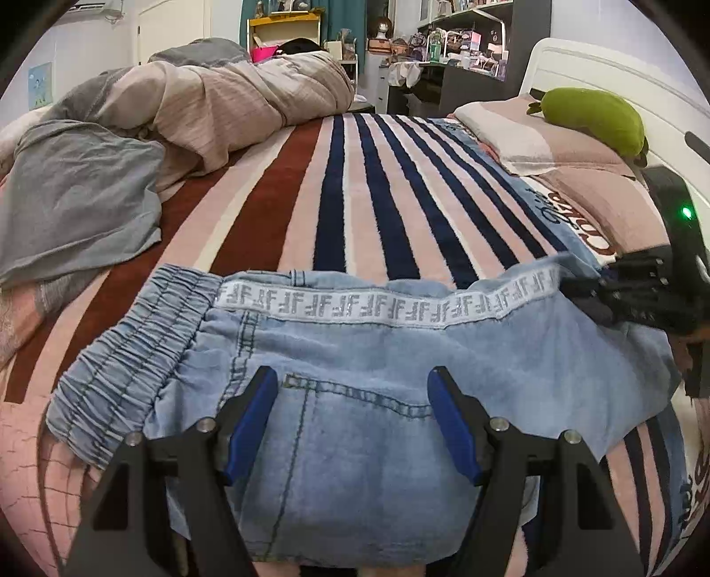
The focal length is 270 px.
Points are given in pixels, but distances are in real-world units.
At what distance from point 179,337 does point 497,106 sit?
1164 mm

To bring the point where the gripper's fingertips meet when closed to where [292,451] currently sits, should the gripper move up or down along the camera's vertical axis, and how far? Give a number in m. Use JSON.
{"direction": "down", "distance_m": 0.028}

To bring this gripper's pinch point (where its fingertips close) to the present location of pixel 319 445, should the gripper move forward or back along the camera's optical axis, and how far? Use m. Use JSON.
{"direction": "back", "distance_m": 0.028}

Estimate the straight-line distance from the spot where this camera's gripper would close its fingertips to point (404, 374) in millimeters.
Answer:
38

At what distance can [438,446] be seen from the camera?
11.4 centimetres

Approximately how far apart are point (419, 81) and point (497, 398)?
1.76 meters

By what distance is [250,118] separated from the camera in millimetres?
454

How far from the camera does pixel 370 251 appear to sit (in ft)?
0.92

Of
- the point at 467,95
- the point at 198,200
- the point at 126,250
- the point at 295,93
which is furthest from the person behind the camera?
the point at 467,95

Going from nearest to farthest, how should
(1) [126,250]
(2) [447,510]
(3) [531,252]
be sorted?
(2) [447,510]
(1) [126,250]
(3) [531,252]

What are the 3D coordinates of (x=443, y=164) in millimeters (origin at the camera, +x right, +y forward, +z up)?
(194, 507, 286)

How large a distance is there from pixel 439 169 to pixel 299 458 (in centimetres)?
53.8

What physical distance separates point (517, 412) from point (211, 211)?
404 millimetres

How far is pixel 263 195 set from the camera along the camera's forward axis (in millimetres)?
364

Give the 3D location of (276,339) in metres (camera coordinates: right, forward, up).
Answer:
(-0.045, 0.155, -0.024)

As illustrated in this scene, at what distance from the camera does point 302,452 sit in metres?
0.10

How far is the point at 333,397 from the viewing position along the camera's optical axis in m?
0.12

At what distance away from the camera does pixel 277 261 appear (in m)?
0.26

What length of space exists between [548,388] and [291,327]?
17.0 centimetres

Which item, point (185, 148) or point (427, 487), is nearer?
point (427, 487)

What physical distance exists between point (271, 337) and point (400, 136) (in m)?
0.71

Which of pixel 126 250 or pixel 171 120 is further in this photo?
pixel 171 120

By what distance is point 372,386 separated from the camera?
0.13m

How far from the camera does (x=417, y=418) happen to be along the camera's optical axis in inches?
4.93

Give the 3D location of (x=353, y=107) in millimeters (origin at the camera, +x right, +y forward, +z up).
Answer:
(8, 1312, 1121)

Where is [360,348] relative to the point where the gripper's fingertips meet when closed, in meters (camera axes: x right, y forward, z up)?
(0.005, 0.033, 0.004)

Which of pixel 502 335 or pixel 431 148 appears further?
pixel 431 148
